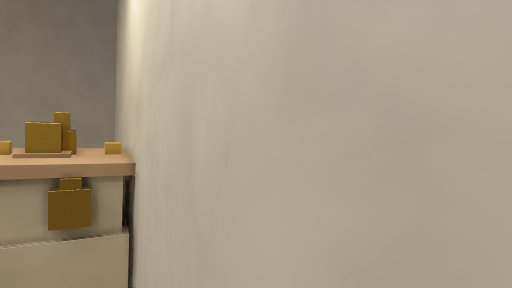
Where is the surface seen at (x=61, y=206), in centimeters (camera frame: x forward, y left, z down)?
(129.3, 82.3, 26.5)

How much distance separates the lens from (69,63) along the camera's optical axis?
12.000 feet

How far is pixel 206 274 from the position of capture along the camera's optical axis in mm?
554

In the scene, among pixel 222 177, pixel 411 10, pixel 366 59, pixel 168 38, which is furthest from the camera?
pixel 168 38

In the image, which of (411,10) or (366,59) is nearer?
(411,10)

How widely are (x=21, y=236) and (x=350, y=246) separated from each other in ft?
4.952

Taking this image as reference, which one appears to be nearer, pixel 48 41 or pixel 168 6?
pixel 168 6

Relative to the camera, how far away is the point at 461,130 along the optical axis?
0.176 m

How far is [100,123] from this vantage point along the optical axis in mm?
3885

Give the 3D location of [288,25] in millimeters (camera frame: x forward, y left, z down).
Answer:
(332, -35, -129)

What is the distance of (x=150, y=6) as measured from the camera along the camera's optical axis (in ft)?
3.677

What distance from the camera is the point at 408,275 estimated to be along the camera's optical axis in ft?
0.669

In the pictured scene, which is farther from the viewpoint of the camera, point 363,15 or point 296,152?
point 296,152

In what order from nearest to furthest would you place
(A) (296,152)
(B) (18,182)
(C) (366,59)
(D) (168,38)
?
1. (C) (366,59)
2. (A) (296,152)
3. (D) (168,38)
4. (B) (18,182)

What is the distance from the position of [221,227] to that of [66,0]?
4178 millimetres

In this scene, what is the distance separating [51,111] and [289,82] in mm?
4128

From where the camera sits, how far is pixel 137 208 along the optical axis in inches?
53.60

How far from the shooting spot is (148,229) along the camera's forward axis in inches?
43.39

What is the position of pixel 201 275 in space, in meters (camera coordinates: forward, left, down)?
(0.578, 0.103, 0.249)

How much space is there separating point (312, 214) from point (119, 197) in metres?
1.361

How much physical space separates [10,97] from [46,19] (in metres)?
0.976

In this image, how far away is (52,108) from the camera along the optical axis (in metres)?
3.628

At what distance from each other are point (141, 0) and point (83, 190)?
863mm
